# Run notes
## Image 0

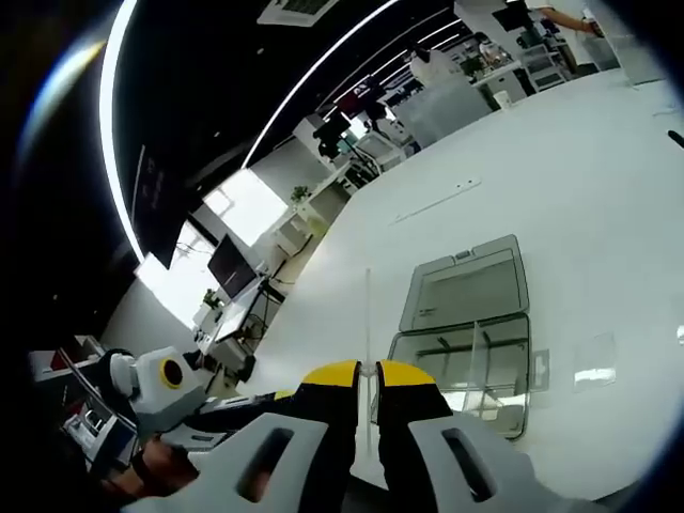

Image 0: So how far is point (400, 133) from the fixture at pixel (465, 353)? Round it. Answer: Best guess: 236 cm.
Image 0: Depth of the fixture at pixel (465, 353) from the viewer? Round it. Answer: Its depth is about 23 cm.
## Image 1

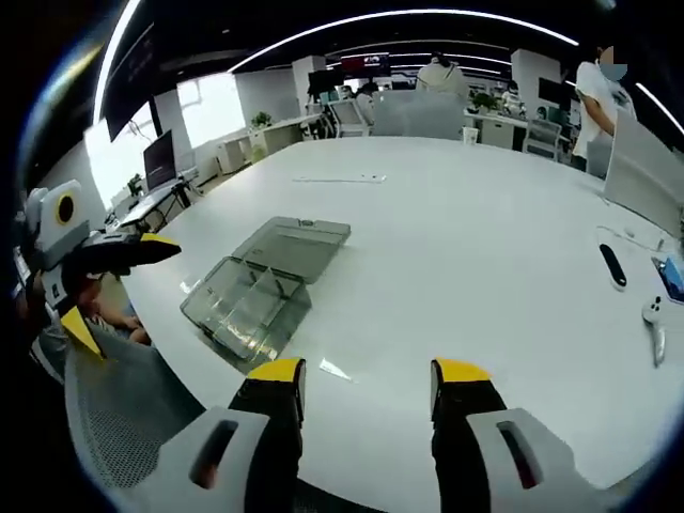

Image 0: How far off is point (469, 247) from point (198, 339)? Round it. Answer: Best guess: 350 cm.
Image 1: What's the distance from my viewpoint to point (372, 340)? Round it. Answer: That's 23 cm.
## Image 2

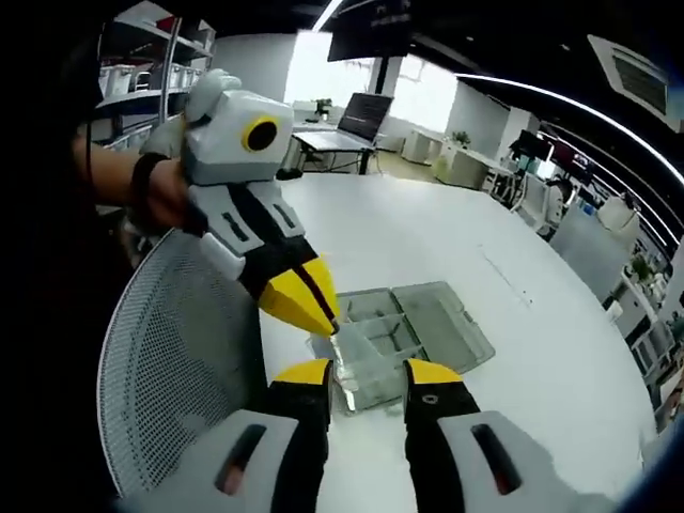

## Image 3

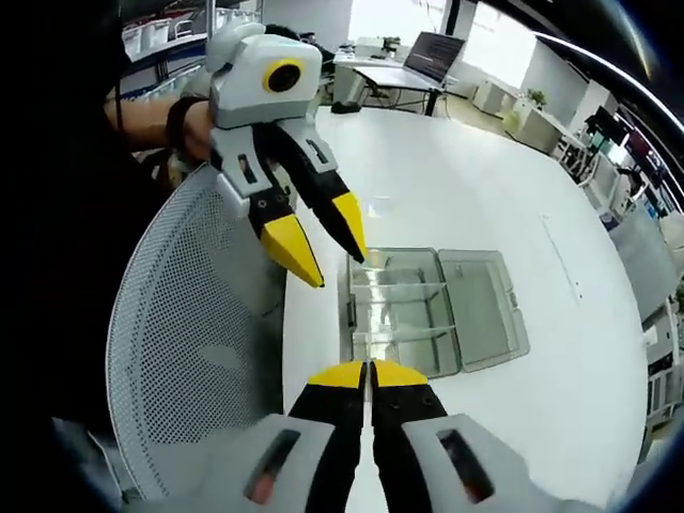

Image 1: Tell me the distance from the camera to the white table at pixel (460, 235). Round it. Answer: 35 cm from the camera.
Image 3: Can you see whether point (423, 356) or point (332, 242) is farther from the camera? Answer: Point (332, 242) is the more distant one.
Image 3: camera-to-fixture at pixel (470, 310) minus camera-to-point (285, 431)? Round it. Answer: Something like 21 cm.
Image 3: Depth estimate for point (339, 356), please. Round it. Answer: It's about 25 cm away.
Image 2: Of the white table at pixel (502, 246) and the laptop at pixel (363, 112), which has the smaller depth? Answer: The white table, it seems.
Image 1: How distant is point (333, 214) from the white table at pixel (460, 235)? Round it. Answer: Looks like 25 cm.
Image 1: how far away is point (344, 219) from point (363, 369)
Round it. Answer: Roughly 29 cm in a straight line.
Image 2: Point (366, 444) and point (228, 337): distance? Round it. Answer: Roughly 22 cm in a straight line.
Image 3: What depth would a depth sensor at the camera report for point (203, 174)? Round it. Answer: 19 cm or so.
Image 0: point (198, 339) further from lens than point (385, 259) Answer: Yes
